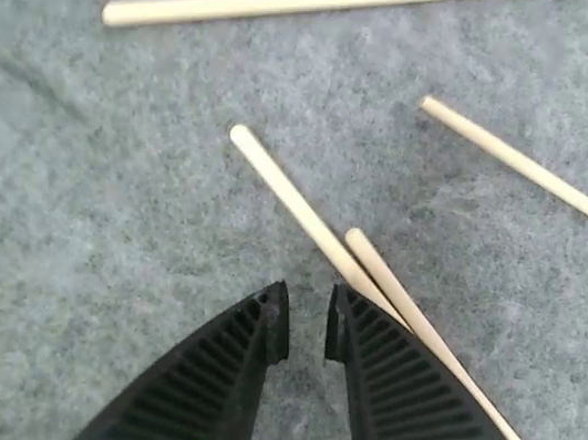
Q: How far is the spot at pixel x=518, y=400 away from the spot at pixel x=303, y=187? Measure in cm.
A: 10.3 cm
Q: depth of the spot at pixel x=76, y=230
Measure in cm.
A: 13.6 cm
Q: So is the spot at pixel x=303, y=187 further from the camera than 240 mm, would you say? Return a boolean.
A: false
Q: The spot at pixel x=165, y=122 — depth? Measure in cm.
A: 14.6 cm
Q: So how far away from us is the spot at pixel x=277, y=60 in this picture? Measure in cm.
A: 15.9 cm
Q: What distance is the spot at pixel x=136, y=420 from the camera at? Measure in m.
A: 0.084 m
